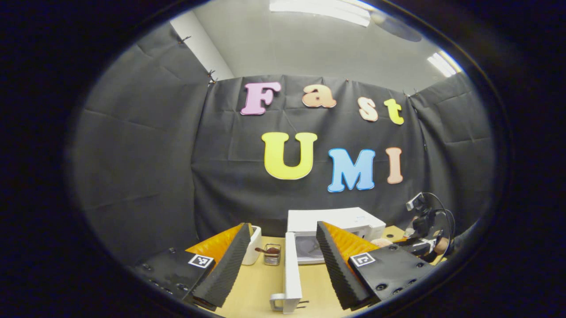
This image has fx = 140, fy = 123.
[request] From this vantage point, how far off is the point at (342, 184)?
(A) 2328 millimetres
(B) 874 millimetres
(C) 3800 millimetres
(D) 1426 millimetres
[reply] B
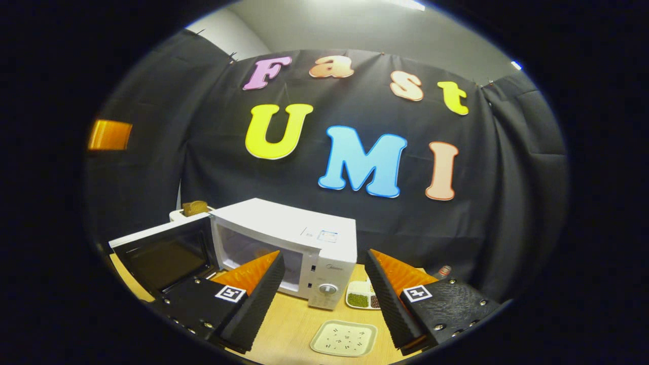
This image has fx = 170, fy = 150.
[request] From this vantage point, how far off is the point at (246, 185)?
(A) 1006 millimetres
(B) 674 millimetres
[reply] B
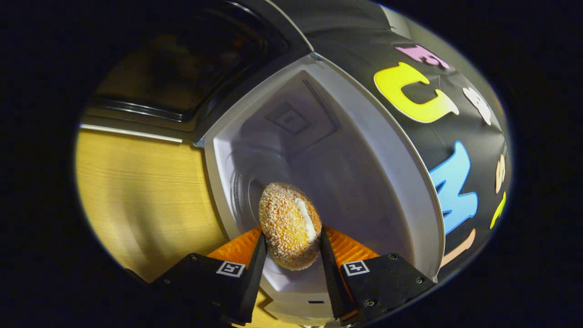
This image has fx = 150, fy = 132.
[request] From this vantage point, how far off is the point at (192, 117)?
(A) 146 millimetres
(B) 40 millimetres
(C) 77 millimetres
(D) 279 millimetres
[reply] A
